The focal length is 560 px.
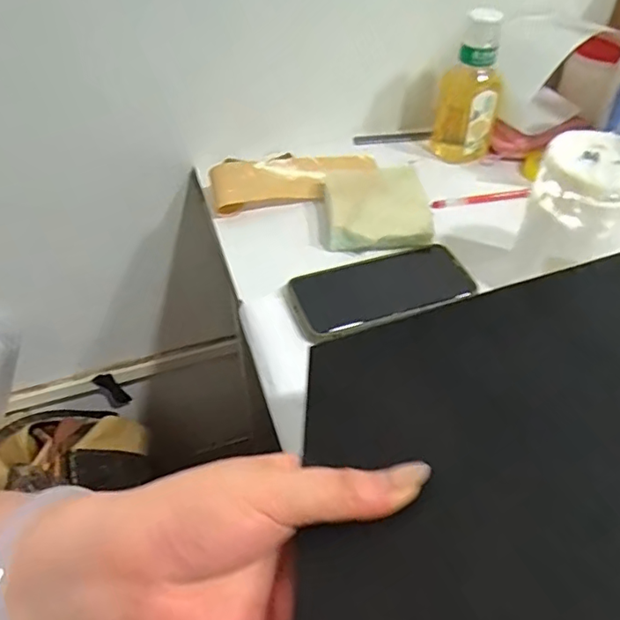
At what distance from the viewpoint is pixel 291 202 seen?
0.615 metres

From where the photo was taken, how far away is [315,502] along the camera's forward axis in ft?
0.750

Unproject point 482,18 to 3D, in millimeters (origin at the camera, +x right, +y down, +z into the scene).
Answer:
(177, -299, 574)

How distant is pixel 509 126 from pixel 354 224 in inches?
10.21

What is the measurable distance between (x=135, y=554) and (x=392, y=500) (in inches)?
4.25

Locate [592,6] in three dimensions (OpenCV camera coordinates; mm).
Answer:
(358, -385, 710)

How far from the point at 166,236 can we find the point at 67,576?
564 millimetres

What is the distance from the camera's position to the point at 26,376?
850 millimetres

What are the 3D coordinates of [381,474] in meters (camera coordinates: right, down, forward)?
(0.030, 0.069, 0.235)

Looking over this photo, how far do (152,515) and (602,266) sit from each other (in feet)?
0.844

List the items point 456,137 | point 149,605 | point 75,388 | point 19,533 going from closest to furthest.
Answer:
1. point 149,605
2. point 19,533
3. point 456,137
4. point 75,388

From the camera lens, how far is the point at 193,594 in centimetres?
22.7

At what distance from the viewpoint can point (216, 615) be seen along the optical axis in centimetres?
23.1

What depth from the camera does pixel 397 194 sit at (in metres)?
0.572

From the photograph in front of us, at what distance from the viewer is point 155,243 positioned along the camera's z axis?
2.478 ft

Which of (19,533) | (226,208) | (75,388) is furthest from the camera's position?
(75,388)

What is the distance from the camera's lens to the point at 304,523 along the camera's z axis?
23.1cm

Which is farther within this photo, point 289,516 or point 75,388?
point 75,388

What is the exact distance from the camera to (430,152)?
27.38 inches

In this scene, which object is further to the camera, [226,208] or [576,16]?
[576,16]

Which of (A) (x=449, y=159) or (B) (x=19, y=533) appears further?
(A) (x=449, y=159)

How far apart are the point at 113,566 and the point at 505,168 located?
2.011 feet

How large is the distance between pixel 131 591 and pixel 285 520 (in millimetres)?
68
